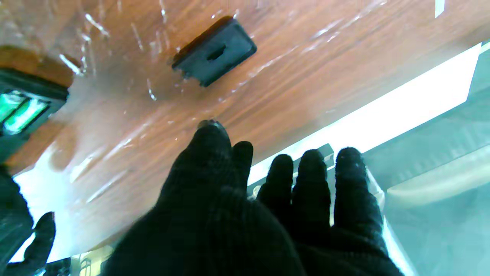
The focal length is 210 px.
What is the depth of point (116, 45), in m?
0.132
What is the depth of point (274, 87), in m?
0.242
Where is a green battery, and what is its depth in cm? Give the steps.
Position in the image: (33, 106)
Edges: (17, 108), (30, 121)
Apparent span = √((30 − 17)² + (121 − 108)²) = 18 px
True span ≈ 1.2 cm
Distance from the camera = focal length × true span ÷ apparent span = 210 × 1.2 ÷ 18 = 14.0 cm
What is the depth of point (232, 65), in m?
0.181
